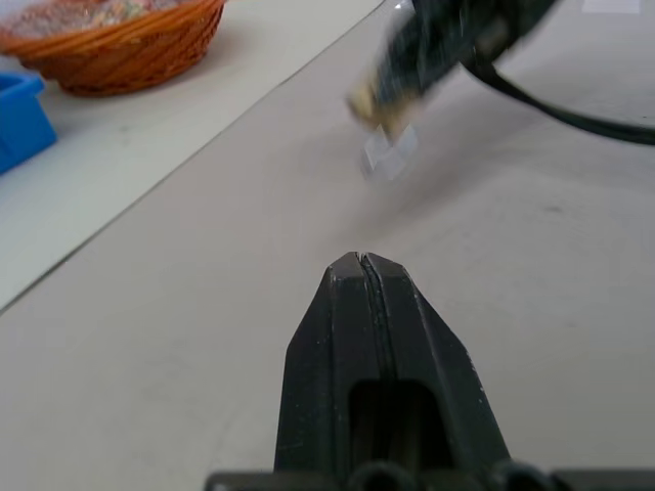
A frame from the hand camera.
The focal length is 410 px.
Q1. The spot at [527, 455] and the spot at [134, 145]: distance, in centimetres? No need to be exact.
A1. ~36 centimetres

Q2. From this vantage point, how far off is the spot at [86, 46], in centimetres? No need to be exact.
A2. 37 centimetres from the camera.

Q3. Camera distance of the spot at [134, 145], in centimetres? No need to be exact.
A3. Looks like 36 centimetres.

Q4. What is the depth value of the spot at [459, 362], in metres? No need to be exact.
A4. It's about 0.06 metres away.

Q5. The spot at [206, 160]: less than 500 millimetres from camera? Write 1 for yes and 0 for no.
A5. 1

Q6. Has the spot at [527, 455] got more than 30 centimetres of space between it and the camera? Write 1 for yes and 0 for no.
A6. 0

